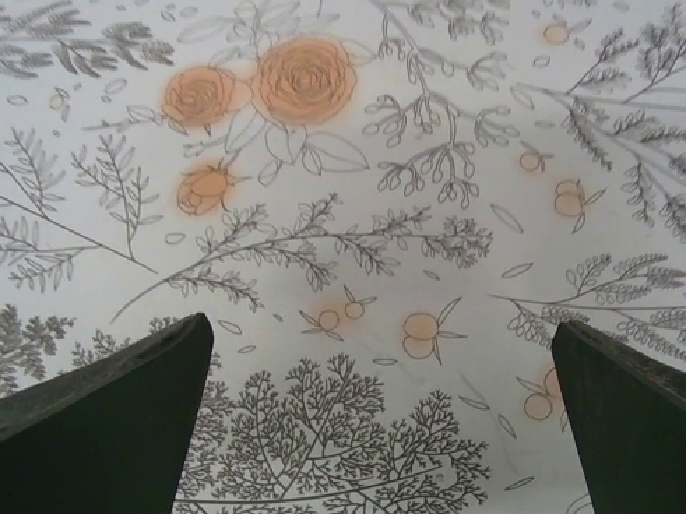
[request] Find the depth of the surface at (546, 133).
[reply] about 0.191 m
[request] In this picture, how far from the camera is the surface at (9, 261)?
[reply] about 0.205 m
[request] Looking at this photo, what's the depth of the surface at (382, 352)?
[reply] about 0.177 m
[request] Which is closer to the camera if you compare the surface at (55, 168) and the surface at (252, 388)?
[reply] the surface at (252, 388)
[request] Give me the range from the camera to the surface at (215, 25).
[reply] about 0.224 m
